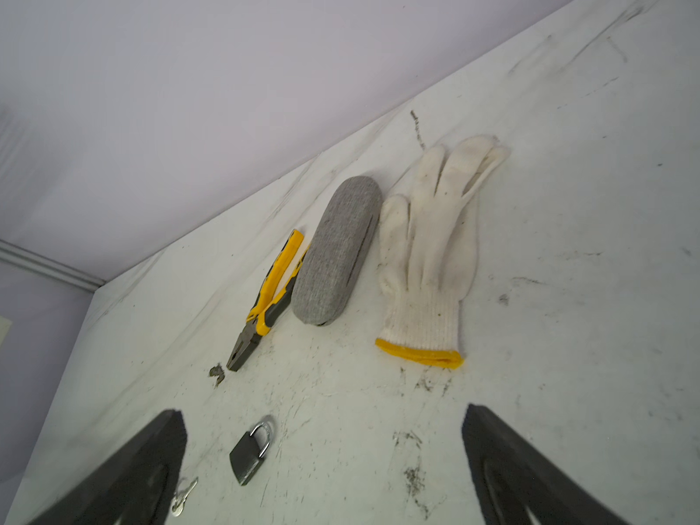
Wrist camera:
1. Which is nearer to the camera, would you say: the spot at pixel (327, 78) or the spot at pixel (611, 268)?
The spot at pixel (611, 268), I think.
2. Which is nearer to the camera, would you say: the spot at pixel (358, 172) or the spot at pixel (586, 267)?
The spot at pixel (586, 267), I think.
3. Which is nearer to the camera, would you say: the spot at pixel (373, 220) or the spot at pixel (250, 213)?
The spot at pixel (373, 220), I think.
4. Camera-to-spot at pixel (25, 146) range?
Depth: 15.9 inches.
5. What's the as-the-crow-flies distance from the spot at pixel (25, 146) to the spot at pixel (611, 268)?
Estimated: 28.7 inches.
6. need distance the spot at pixel (358, 172) to the spot at pixel (250, 213)
I'd say 7.9 inches.
